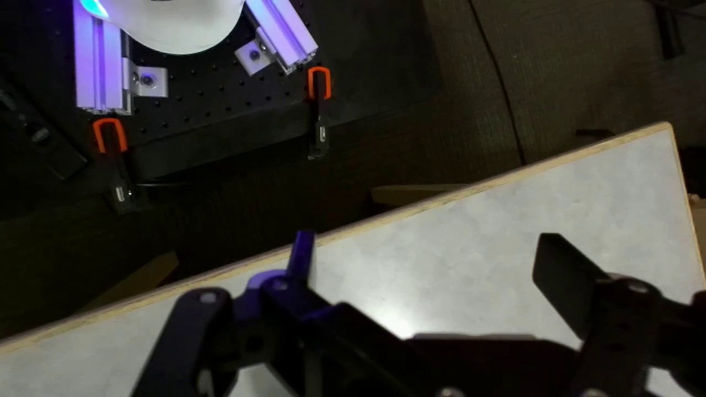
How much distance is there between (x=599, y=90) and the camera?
1.481 m

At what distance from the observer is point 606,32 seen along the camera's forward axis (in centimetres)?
147.4

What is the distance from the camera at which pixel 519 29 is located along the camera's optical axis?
140.0cm

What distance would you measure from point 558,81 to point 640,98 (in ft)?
1.183

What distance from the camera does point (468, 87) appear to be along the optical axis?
1.369 meters

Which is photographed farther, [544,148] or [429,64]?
[544,148]

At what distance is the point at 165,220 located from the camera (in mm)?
1196

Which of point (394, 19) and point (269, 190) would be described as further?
point (269, 190)

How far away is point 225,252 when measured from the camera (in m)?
1.238

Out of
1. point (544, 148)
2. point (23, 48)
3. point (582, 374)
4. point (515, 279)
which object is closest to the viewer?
point (582, 374)

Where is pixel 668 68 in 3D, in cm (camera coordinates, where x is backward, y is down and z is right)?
(-154.4, -50.2, 120.1)

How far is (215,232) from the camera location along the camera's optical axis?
122.9 cm

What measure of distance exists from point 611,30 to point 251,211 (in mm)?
1438

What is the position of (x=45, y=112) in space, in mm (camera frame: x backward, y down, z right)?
(-456, -99, -346)

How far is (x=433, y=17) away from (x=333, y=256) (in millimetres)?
1095

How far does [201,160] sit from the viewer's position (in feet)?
1.643

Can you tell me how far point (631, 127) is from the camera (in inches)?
59.89

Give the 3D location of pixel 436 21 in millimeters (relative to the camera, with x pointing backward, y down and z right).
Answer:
(-1335, -591, 272)

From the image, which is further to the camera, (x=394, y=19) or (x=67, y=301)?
(x=67, y=301)

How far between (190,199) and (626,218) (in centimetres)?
107.9

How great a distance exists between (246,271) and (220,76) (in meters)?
0.240

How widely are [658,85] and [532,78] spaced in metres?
0.544

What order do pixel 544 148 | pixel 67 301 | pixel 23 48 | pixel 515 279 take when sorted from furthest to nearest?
pixel 544 148, pixel 67 301, pixel 515 279, pixel 23 48
